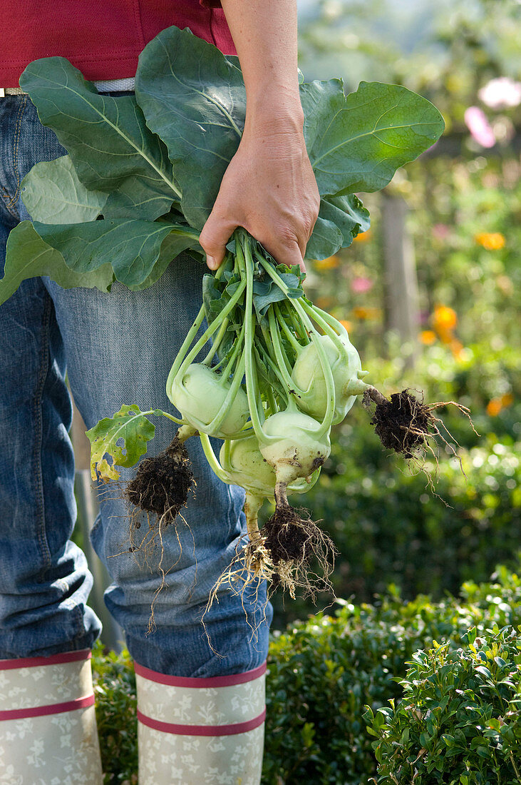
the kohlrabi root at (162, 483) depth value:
100.1 centimetres
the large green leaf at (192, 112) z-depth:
105.8 centimetres
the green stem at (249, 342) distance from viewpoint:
99.8 centimetres
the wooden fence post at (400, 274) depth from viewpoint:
349.2 centimetres
